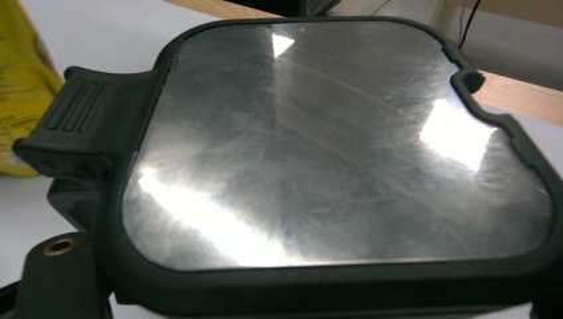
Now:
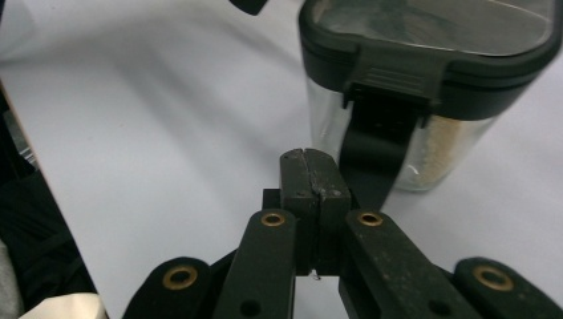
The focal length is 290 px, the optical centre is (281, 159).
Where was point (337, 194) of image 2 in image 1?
moved
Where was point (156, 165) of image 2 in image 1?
out of view
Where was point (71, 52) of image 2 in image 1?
out of view
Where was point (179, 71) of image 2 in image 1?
out of view
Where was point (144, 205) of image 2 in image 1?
out of view
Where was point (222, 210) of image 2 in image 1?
out of view
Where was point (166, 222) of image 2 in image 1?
out of view
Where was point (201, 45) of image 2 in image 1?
out of view
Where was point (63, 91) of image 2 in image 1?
out of view
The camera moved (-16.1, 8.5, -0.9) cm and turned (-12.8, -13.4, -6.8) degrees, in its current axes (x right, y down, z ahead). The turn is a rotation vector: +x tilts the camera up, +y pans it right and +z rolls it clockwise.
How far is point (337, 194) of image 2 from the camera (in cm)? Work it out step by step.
Match in image 1: it moved, so can't triangulate
Estimated depth ≈ 7.4 cm
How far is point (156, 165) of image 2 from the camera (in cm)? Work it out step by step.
Match in image 1: out of view, so can't triangulate
Estimated depth ≈ 18.1 cm
